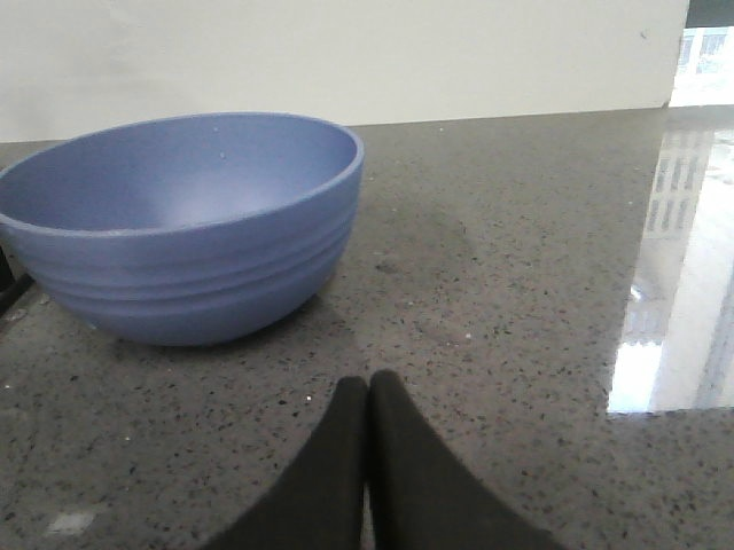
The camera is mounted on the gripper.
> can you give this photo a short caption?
a blue bowl sits on a shiny speckled countertop in front of a dark gripper.
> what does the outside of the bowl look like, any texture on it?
it has horizontal ridges running around its side.
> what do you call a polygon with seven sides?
a heptagon
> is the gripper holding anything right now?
no, the gripper isn't holding anything.
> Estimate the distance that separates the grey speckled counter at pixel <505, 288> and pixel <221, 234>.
Taking depth into account, the grey speckled counter at pixel <505, 288> and pixel <221, 234> are 15.0 cm apart.
